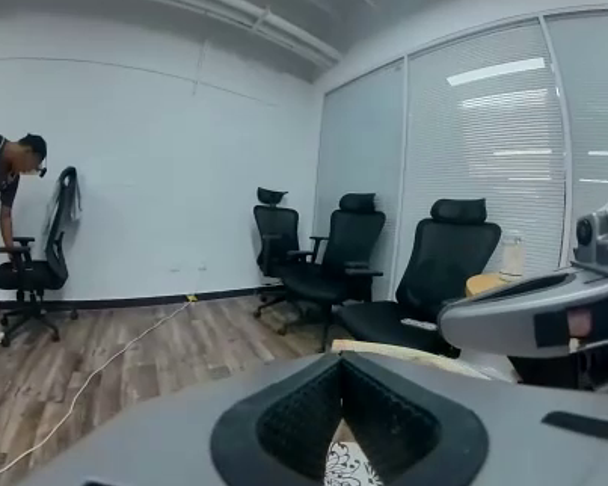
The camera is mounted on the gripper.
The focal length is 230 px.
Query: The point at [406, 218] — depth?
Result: 5 feet
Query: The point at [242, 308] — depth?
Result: 7 feet
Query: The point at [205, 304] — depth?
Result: 7 feet
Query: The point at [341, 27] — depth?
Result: 6 feet
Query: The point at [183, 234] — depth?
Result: 6 feet
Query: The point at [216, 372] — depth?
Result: 4 feet
